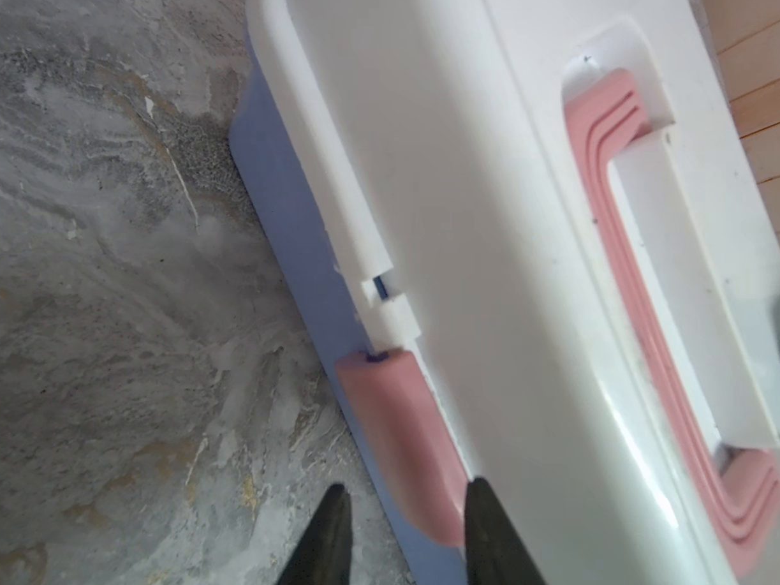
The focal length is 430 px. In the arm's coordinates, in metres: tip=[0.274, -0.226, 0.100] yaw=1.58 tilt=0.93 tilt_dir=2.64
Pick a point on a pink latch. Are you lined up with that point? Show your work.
Pink latch: pixel (604, 116)
Spot straight below the gripper: (274, 464)
Offset right in the image ≈ 0.041 m
Offset up in the image ≈ 0.088 m
Image right, in the arm's axes = (cos(yaw), sin(yaw)) = (cos(1.58), sin(1.58)) = (-0.009, 1.000)
Image up, in the arm's axes = (-sin(yaw), cos(yaw)) = (-1.000, -0.009)
Move = offset right × image right + offset up × image up = 0.041 × (-0.009, 1.000) + 0.088 × (-1.000, -0.009) = (-0.088, 0.040) m
Goal = tip + move = (0.274, -0.226) + (-0.088, 0.040) = (0.186, -0.186) m
Distance to move = √((-0.088)² + 0.040²) = 0.097 m
Lined up (within 0.02 m)? 0.097 ≥ 0.02, so no
